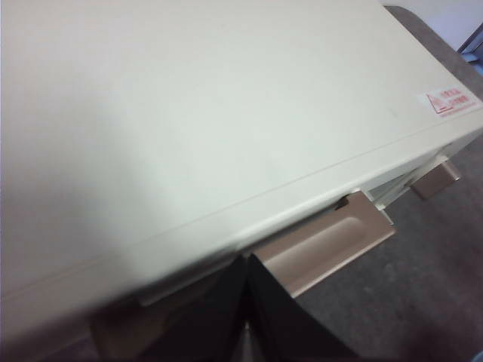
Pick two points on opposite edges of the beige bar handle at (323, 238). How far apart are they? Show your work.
Real span ≈ 2.3 cm
Opposite edges: (312, 221), (341, 267)
Span in pixels = √((341 - 312)² + (267 - 221)²) = 54 px
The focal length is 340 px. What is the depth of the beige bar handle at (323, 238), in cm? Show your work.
Depth = focal length · real span / span in pixels = 340 · 2.3 / 54 = 14.5 cm
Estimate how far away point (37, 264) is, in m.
0.106
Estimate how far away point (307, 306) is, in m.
0.346
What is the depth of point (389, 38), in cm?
25.5
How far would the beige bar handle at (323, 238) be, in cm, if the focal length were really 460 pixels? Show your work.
Depth = focal length · real span / span in pixels = 460 · 2.3 / 54 = 19.6 cm
